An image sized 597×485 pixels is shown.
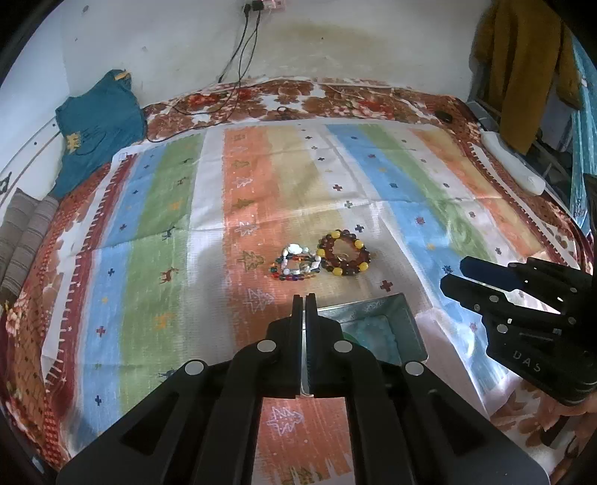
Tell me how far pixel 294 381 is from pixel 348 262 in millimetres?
297

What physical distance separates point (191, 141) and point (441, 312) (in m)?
0.723

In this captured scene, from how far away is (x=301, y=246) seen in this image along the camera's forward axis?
37.1 cm

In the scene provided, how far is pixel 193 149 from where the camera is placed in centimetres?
53.6

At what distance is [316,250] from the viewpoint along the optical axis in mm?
366

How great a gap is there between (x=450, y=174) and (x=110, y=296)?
86.8 centimetres

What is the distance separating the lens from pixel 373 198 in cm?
44.5

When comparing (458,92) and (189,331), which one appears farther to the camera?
(458,92)

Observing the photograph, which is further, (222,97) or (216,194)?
(222,97)

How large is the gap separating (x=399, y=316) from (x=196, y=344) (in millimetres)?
260

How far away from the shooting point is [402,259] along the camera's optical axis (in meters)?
0.347

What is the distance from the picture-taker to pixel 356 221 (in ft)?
1.319

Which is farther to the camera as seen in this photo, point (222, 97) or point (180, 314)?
point (222, 97)

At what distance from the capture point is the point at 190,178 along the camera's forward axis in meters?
0.459

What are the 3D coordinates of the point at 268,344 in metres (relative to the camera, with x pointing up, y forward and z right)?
(-0.036, 0.078, -0.013)

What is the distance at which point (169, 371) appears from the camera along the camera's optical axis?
22.6cm

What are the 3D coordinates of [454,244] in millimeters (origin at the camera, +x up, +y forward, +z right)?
(3, 391, 306)
